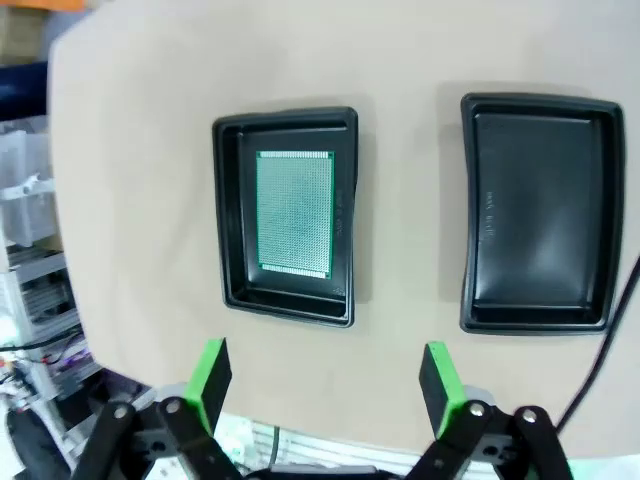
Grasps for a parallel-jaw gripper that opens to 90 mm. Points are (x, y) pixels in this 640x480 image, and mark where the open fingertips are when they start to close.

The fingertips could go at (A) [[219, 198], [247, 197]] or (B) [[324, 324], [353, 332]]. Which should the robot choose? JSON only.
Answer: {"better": "A", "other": "finger_hits_object"}

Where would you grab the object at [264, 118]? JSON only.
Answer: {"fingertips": [[339, 234], [371, 241]]}

